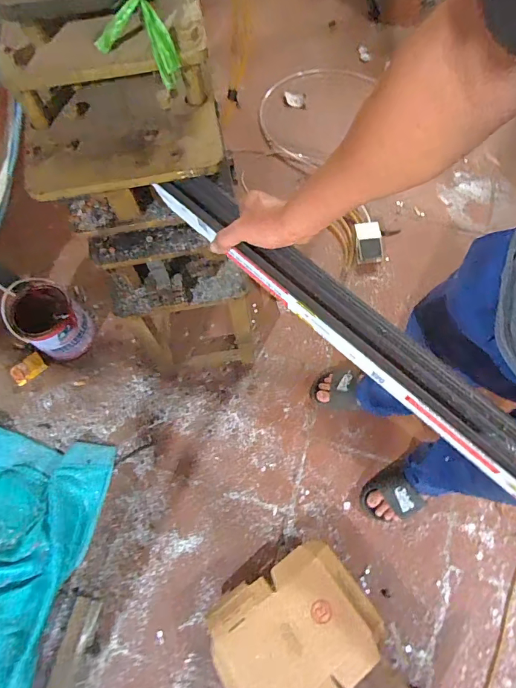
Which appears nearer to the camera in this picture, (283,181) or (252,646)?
(252,646)

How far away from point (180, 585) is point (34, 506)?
43.8cm

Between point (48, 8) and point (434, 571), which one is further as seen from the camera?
point (434, 571)

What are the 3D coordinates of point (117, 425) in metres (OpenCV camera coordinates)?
(-0.396, 0.228, 1.219)

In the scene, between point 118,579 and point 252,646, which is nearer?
point 252,646

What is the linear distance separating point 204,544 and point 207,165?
941 millimetres

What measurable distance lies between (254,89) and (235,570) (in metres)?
1.929

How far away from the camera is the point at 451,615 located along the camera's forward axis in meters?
1.026

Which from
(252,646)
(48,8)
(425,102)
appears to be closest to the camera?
(425,102)

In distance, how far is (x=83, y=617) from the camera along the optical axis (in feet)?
3.480

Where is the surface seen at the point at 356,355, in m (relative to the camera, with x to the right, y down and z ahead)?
(0.121, 0.014, 0.523)

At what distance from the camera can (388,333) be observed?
0.508 metres

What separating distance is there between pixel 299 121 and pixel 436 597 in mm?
1597

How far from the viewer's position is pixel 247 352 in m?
1.278

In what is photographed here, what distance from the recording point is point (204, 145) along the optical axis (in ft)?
1.830

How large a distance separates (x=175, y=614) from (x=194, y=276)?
0.833 m

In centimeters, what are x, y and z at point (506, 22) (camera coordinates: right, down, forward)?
(13.7, -17.8, 22.7)

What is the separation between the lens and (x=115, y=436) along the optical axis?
1.209 metres

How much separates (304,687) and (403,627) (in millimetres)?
281

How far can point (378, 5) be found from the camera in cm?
182.3

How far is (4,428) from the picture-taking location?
1.225m

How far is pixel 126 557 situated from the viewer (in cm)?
111.0

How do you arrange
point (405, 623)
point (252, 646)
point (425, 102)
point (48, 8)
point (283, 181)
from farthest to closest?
point (283, 181), point (405, 623), point (252, 646), point (48, 8), point (425, 102)
